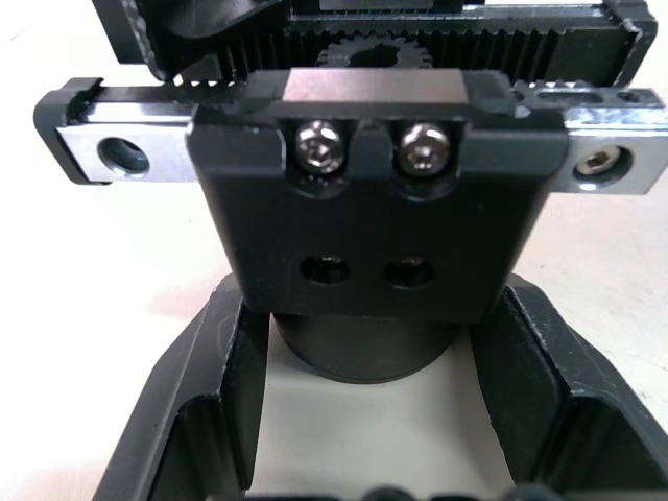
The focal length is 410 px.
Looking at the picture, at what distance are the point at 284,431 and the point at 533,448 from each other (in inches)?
1.87

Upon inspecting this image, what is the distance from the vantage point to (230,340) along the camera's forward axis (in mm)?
65

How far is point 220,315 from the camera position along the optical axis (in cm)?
7.0

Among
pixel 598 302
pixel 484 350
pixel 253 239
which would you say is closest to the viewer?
pixel 253 239

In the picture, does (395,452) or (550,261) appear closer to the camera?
(395,452)

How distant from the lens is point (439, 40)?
0.062 m

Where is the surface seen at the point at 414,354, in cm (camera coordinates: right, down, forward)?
(1.6, 2.1, 8.0)

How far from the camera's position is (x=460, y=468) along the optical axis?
7.9cm

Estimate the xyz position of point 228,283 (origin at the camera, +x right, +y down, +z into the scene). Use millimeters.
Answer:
(-20, 7, 77)

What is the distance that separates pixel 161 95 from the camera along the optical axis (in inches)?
2.44

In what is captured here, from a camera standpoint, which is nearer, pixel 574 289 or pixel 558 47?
pixel 558 47

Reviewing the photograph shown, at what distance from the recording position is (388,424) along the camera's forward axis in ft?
0.278

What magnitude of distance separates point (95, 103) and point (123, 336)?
0.191ft

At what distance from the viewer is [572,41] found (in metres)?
0.061

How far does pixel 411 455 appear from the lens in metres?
0.081

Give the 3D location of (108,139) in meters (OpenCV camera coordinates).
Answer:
(-0.034, -0.016, 0.061)

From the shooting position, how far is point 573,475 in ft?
0.198

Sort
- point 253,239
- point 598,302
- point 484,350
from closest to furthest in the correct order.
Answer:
point 253,239 → point 484,350 → point 598,302

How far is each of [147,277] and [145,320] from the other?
0.53 inches

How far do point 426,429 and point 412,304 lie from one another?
0.038m

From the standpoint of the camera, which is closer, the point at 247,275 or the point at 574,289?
the point at 247,275

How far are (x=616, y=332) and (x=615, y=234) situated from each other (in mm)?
31

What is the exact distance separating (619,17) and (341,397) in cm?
8.3
